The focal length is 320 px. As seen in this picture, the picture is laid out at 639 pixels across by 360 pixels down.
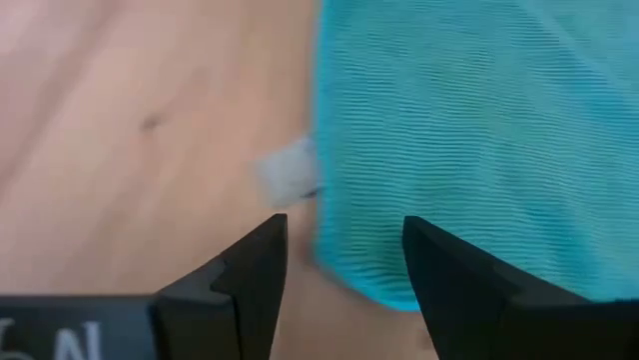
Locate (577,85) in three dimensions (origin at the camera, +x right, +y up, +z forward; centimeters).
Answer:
(12.6, 4.6, 15.6)

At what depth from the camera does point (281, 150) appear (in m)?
0.12

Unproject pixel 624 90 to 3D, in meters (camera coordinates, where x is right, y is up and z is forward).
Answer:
(0.152, 0.045, 0.161)

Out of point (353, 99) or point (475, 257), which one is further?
point (353, 99)

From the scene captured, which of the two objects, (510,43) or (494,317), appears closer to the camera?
(494,317)

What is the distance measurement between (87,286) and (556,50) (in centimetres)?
22.1

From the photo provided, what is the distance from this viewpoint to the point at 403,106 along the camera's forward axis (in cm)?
13.3

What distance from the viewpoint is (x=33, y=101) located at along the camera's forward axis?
107mm

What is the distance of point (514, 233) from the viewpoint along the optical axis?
0.409ft

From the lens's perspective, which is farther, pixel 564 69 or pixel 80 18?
pixel 564 69

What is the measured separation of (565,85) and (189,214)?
178 mm

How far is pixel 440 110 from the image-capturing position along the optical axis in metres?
0.14

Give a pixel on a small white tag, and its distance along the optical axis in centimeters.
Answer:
(288,170), 11.7 centimeters

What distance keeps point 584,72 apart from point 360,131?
0.13 metres

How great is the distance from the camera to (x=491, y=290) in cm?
6.2

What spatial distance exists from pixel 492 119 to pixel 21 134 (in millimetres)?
175

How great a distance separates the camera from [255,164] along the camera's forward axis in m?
0.12

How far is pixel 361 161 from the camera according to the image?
122 millimetres
